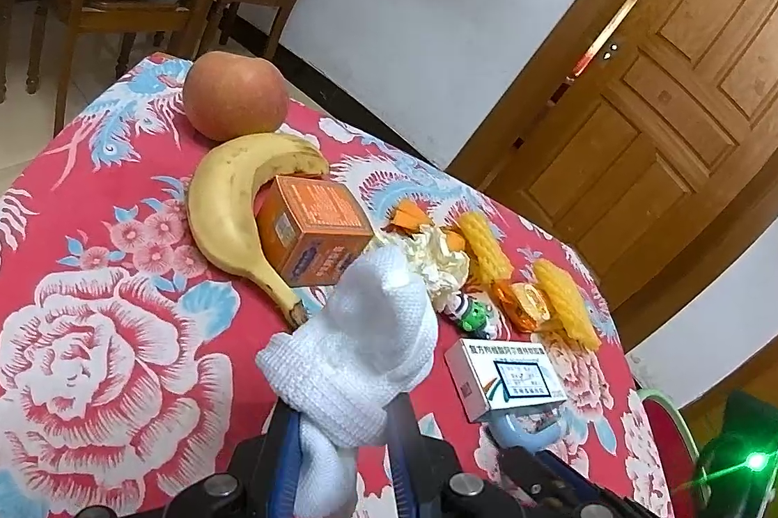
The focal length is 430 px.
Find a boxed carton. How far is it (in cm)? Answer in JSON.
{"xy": [313, 228], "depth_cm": 21.0}
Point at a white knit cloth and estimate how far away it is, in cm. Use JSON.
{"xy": [367, 347], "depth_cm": 11.1}
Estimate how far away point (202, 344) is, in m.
0.190
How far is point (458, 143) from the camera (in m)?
1.488
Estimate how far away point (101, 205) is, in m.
0.207
